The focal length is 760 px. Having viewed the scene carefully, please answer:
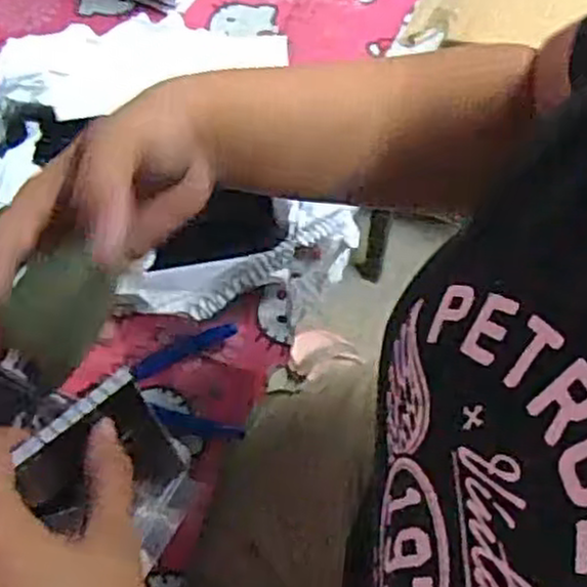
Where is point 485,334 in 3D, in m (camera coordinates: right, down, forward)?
(0.065, 0.013, 0.262)

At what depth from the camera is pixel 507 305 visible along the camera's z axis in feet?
0.851

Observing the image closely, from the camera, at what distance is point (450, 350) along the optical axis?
0.273 metres

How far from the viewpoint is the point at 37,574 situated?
11.02 inches

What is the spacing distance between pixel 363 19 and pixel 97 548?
1.896ft

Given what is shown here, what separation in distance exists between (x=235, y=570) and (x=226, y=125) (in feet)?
1.151

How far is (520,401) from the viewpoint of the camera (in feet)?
0.795

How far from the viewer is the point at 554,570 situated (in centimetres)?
21.3

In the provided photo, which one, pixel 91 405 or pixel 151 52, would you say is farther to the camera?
pixel 151 52

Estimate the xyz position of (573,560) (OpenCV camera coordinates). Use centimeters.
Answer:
(7.4, 7.1, 21.0)

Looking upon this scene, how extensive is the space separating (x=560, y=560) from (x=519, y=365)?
0.060 m

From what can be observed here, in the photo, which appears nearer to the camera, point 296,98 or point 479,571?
point 479,571

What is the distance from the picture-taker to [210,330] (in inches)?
22.52

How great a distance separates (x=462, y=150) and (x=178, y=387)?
280 millimetres

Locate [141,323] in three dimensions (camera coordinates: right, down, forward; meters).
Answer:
(-0.115, 0.022, 0.574)

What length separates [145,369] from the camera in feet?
1.800

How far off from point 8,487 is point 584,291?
0.220 meters

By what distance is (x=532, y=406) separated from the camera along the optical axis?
238 millimetres

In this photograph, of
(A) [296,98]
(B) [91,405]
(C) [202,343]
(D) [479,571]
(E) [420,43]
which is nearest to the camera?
(D) [479,571]

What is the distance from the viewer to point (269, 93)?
1.225 ft

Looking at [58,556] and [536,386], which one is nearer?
[536,386]

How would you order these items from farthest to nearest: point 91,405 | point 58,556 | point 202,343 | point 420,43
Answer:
point 420,43
point 202,343
point 91,405
point 58,556

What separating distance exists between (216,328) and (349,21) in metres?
0.343
